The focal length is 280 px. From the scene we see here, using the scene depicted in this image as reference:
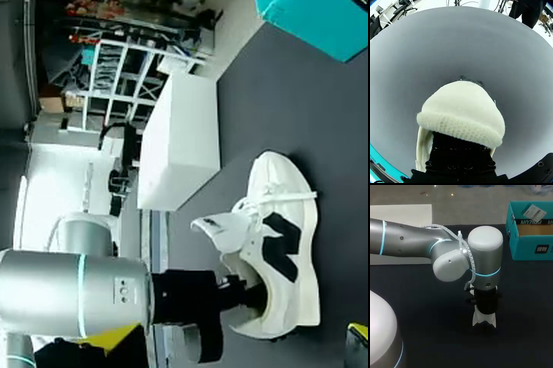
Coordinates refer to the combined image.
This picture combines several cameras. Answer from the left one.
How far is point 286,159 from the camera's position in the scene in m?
0.42

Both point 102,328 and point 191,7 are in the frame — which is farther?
point 191,7

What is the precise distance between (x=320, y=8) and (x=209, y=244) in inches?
23.24

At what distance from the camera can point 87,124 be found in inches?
201.62

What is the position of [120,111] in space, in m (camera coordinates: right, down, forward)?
(-1.189, -1.333, 4.943)

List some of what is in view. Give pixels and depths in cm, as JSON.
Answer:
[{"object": "tongue", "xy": [219, 227], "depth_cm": 37.0}]

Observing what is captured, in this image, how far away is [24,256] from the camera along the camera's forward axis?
10.53 inches

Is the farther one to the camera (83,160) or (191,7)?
(83,160)

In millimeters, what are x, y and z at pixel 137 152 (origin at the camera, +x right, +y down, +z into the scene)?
(-652, -445, 3894)

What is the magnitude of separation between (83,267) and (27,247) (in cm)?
493.1

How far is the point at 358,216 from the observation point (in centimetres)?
30.2

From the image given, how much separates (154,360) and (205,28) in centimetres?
370.5

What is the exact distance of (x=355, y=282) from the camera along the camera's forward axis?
0.938 feet

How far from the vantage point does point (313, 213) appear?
366 mm

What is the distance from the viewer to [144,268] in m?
0.30

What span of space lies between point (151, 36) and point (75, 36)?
954mm

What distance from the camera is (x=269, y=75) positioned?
549 mm
